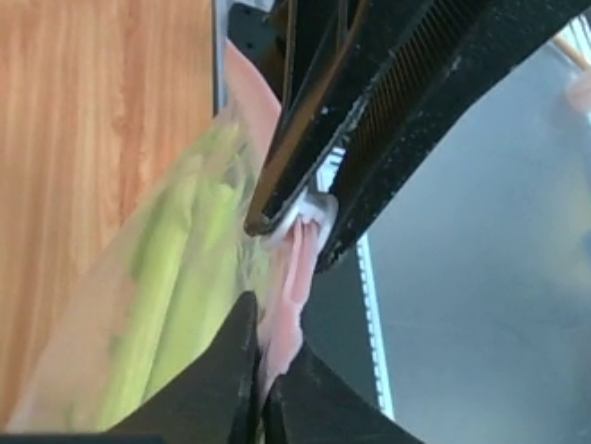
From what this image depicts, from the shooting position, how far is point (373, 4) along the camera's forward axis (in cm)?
11.0

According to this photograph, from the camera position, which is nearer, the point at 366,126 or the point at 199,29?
the point at 366,126

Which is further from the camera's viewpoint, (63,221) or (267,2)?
(267,2)

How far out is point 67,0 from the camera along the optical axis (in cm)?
52.7

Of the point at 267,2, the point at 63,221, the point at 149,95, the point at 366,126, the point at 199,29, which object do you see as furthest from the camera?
the point at 267,2

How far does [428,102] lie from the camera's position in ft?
0.385

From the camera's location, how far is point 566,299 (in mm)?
677

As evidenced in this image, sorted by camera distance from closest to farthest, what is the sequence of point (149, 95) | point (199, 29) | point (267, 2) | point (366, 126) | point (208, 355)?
point (208, 355) < point (366, 126) < point (149, 95) < point (199, 29) < point (267, 2)

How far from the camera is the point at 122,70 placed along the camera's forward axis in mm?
524

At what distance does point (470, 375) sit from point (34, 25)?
42.8cm

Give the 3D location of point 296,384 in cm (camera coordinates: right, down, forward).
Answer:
(0.0, 2.2, 9.6)

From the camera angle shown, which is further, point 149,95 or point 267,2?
point 267,2

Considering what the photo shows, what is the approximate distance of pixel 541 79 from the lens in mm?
856

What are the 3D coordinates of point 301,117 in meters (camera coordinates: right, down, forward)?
(0.001, -0.019, 0.126)

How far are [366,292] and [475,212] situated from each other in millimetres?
179

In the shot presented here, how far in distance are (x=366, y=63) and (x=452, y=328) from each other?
0.490 meters

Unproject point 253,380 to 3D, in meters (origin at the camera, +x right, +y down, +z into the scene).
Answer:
(-0.006, 0.023, 0.101)

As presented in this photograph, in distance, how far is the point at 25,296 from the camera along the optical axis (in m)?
0.406

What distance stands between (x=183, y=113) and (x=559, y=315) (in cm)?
39.4

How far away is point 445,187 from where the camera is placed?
660mm

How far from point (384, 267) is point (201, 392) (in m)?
0.484

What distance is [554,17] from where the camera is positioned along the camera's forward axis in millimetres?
111

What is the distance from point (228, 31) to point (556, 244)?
1.267 ft
